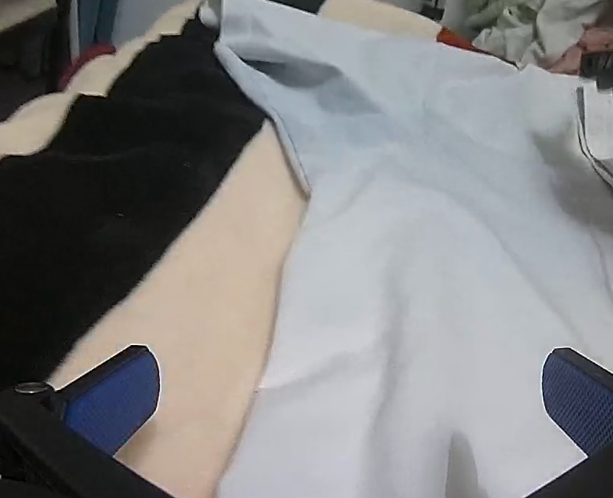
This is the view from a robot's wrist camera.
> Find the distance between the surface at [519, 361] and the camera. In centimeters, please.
approximately 24.3 cm
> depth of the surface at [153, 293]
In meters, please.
approximately 0.228 m
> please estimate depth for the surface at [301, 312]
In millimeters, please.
approximately 243 mm
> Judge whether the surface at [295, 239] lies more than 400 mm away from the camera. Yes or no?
no
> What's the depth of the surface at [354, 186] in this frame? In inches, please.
approximately 12.4 in
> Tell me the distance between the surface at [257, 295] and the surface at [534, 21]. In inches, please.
approximately 43.7 in
